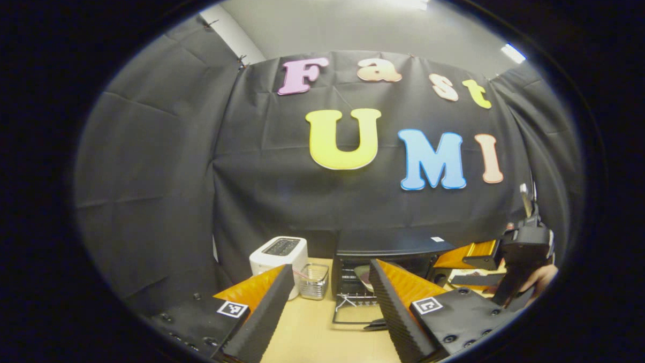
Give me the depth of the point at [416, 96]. ~68.9 centimeters
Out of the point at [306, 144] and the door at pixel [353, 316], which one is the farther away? the point at [306, 144]
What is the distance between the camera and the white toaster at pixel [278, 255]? ~41.3 centimeters
